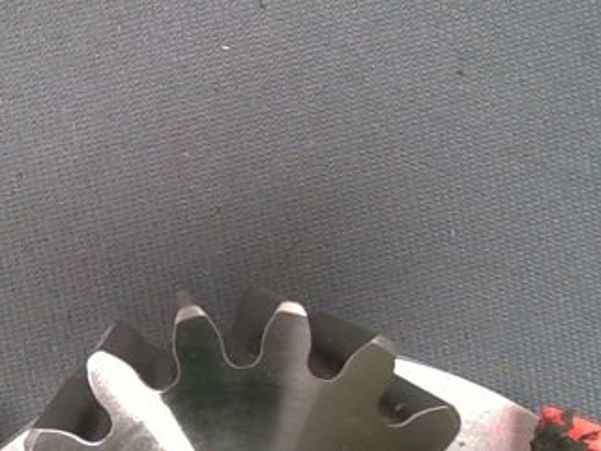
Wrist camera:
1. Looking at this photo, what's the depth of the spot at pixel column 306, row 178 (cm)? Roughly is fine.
11
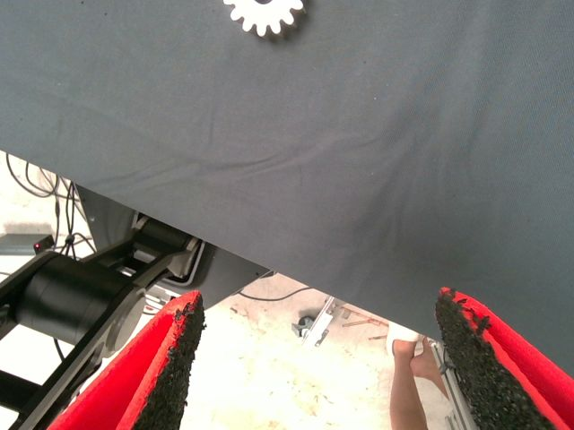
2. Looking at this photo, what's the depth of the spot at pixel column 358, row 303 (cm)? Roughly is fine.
31
